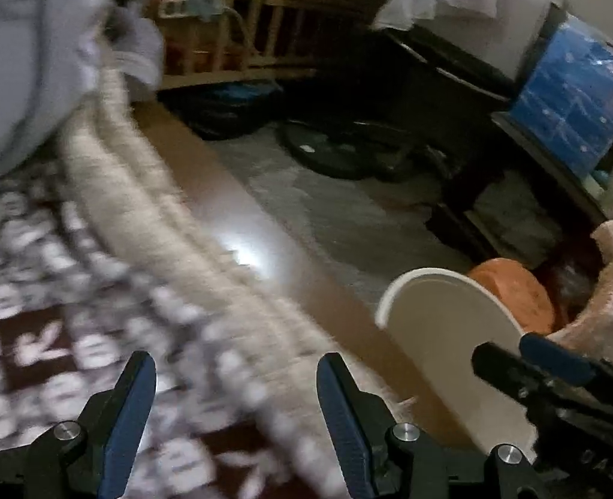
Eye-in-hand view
From the viewpoint of this shot, is the brown-and-white patterned bedspread at 49,349 under 300 millimetres away?
Answer: yep
Distance of pixel 240,401 relative to pixel 9,395? Tell me briefly.
Answer: 137 millimetres or so.
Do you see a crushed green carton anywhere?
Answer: nope
Camera distance of pixel 245,23? Tell me briefly.
Answer: Maybe 904 millimetres.
Find the depth of the bucket at 444,325. Tell me briefly.
Answer: The camera is 500 millimetres from the bucket at 444,325.
